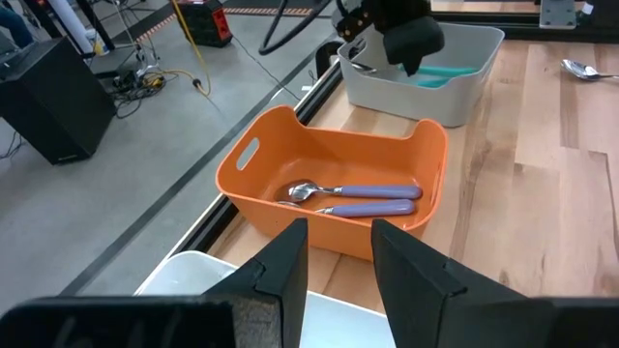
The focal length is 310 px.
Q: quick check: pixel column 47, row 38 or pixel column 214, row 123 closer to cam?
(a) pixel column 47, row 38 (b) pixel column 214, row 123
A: b
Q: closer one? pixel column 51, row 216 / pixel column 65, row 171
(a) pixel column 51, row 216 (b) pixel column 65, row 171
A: a
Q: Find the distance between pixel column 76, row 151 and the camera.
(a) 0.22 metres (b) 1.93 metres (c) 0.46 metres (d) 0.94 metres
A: b
